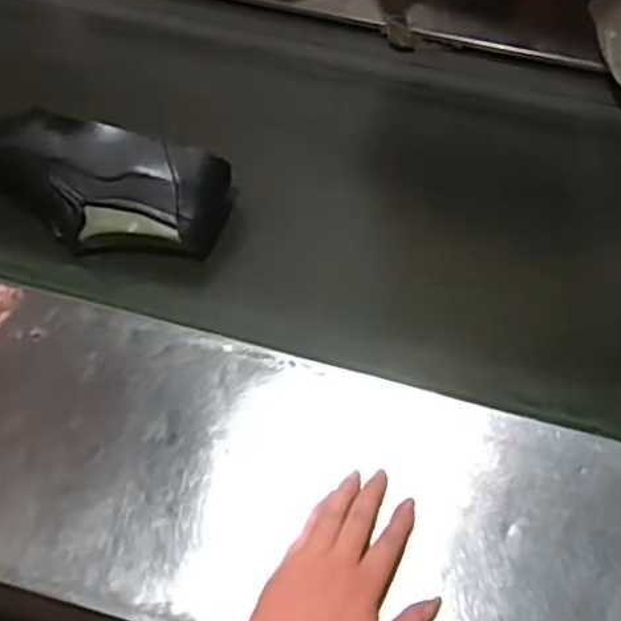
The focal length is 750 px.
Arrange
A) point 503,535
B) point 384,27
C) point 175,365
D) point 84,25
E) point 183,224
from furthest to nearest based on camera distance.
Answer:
point 84,25
point 384,27
point 183,224
point 175,365
point 503,535

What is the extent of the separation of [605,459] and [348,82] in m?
0.527

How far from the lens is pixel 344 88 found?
0.886 meters

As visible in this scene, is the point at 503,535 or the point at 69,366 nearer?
the point at 503,535

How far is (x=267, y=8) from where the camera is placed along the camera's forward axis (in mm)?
1041

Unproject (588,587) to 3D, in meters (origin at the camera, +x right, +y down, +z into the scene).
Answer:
(0.214, 0.210, 0.575)

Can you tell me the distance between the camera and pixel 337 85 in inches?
34.96

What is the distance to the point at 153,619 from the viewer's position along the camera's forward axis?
0.581 meters

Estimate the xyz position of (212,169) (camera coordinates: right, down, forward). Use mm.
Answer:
(-98, -146, 774)

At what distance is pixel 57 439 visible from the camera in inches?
26.05

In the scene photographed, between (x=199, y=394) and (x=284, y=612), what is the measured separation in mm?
193

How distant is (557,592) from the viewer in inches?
22.55

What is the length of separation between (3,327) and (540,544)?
1.632 ft

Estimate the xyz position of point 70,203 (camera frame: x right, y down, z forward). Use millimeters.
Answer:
(-229, -107, 758)

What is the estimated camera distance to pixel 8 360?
699 millimetres

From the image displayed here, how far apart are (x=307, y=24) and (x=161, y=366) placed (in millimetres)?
559

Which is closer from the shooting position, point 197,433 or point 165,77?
point 197,433

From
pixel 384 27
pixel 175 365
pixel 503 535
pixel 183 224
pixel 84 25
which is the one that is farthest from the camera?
pixel 84 25

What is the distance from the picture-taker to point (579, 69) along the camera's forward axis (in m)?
0.856

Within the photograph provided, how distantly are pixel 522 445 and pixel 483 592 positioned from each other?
114mm

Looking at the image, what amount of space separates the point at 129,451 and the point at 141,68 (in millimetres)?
550

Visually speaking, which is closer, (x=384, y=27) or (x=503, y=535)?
(x=503, y=535)

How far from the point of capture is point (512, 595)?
57.3 cm
